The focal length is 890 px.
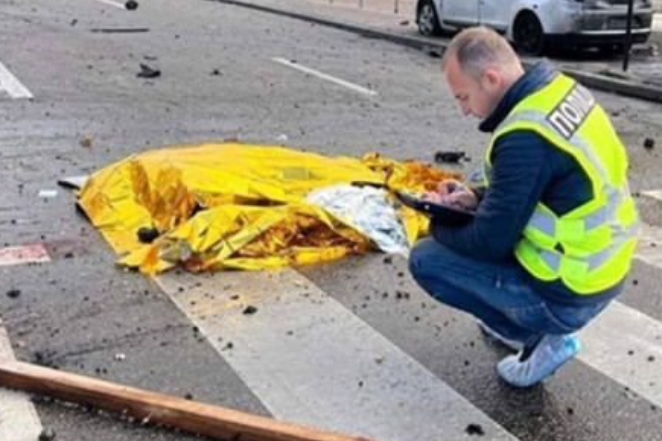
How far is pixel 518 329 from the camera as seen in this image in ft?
11.7

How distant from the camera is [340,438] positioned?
122 inches

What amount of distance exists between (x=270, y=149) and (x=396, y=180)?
914 millimetres

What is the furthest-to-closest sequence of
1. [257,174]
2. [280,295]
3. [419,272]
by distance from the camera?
[257,174]
[280,295]
[419,272]

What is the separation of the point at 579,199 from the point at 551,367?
82cm

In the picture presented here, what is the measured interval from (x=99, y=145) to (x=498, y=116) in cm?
520

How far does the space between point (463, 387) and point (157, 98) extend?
7.22 meters

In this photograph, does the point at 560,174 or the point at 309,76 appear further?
the point at 309,76

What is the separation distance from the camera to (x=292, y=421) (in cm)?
338

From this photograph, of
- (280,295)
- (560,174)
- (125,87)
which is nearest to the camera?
(560,174)

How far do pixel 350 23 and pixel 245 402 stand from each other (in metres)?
16.7

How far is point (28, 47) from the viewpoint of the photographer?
46.3 feet

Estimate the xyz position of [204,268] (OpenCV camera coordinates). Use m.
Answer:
(-0.68, 0.26, 4.94)

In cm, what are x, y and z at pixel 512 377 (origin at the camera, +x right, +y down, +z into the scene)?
(75, 65, 363)

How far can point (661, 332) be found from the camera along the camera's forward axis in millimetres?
4194

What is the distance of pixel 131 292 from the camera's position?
465 cm

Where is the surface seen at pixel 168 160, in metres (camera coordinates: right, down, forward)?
(-1.03, -0.38, 5.81)

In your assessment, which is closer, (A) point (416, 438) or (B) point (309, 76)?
(A) point (416, 438)

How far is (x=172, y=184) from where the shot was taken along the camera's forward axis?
5566mm

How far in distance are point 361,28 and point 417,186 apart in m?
13.2

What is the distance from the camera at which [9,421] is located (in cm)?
335

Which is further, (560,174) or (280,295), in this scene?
(280,295)

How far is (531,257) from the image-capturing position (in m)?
3.27
